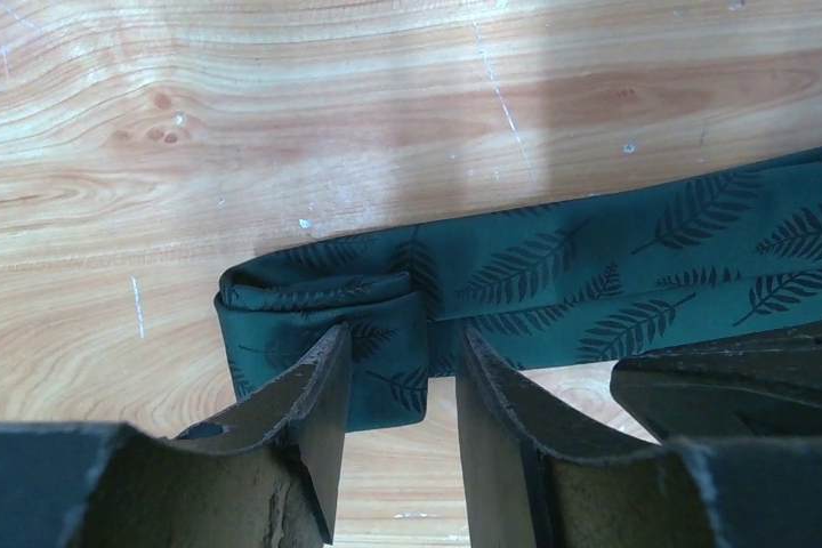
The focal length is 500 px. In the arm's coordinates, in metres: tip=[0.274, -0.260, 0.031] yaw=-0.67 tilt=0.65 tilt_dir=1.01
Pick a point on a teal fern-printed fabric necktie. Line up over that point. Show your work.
Teal fern-printed fabric necktie: pixel (733, 251)
Going straight down, the gripper lands at: (403, 336)
Gap right in the picture ≈ 0.095 m
Gap up in the picture ≈ 0.028 m
Picture right, in the arm's axes = (cos(yaw), sin(yaw)) = (cos(-0.67), sin(-0.67)) = (0.784, -0.621)
Picture up, in the arm's axes = (-sin(yaw), cos(yaw)) = (0.621, 0.784)
Move = gap right × picture right + gap up × picture up = 0.095 × (0.784, -0.621) + 0.028 × (0.621, 0.784) = (0.092, -0.037) m
Goal = tip + move = (0.274, -0.260) + (0.092, -0.037) = (0.366, -0.297) m
Length of the move = √(0.092² + (-0.037)²) = 0.099 m
Lined up already (within 0.02 m)? 0.099 ≥ 0.02, so no
